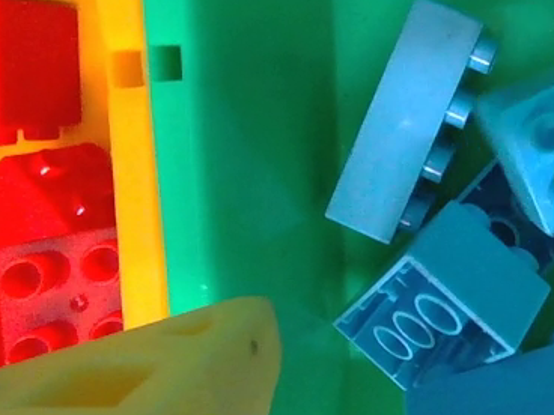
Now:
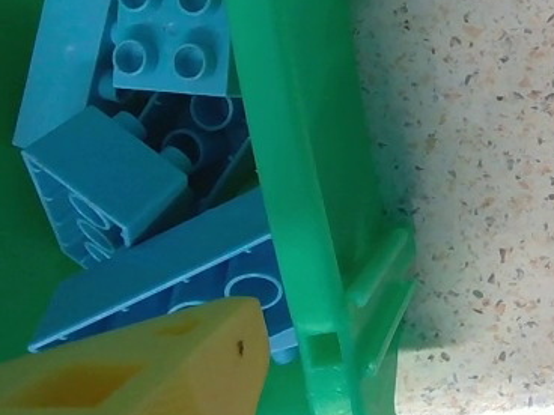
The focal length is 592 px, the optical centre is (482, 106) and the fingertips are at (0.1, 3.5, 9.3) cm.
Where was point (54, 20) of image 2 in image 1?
[393, 91]
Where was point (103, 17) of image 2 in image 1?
[449, 92]
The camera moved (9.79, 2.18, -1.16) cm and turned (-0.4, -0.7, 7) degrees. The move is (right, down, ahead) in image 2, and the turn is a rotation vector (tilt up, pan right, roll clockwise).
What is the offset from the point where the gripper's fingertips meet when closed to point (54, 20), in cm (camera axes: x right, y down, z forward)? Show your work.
Match in image 1: (393, 91)
Lens distortion: small
With the camera's turn undone = (393, 91) rotated by (0.4, 0.7, -7) degrees = (399, 97)
Disparity in x = 399 − 54 = 345 px
Pixels from centre = 399 − 482 = -83 px
Depth = (focal length × move right − pixels from centre × move ahead) / disparity = (592 × 9.79 − (-83) × (-1.16)) / 345 = (5795.68 − 96.28) / 345 = 5699.4 / 345 = 16.5 cm
Right of the camera ≈ -12.1 cm
Down from the camera ≈ -2.5 cm
From the fingertips = (right, down, depth) − fingertips = (-12.1, -2.5, 16.5) − (0.1, 3.5, 9.3) = (-12.2, -6.0, 7.2) cm
Between the fingers? no
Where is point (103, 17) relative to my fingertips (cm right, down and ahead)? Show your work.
Match in image 1: (449, 92)
Lens distortion: small
With the camera's turn undone = (449, 92) rotated by (0.4, 0.7, -7) degrees = (455, 92)
Disparity in x = 455 − 103 = 352 px
Pixels from centre = 455 − 482 = -27 px
Depth = (focal length × move right − pixels from centre × move ahead) / disparity = (592 × 9.79 − (-27) × (-1.16)) / 352 = (5795.68 − 31.32) / 352 = 5764.36 / 352 = 16.4 cm
Right of the camera ≈ -10.7 cm
Down from the camera ≈ -2.5 cm
From the fingertips = (right, down, depth) − fingertips = (-10.7, -2.5, 16.4) − (0.1, 3.5, 9.3) = (-10.8, -6.0, 7.1) cm
Between the fingers? no
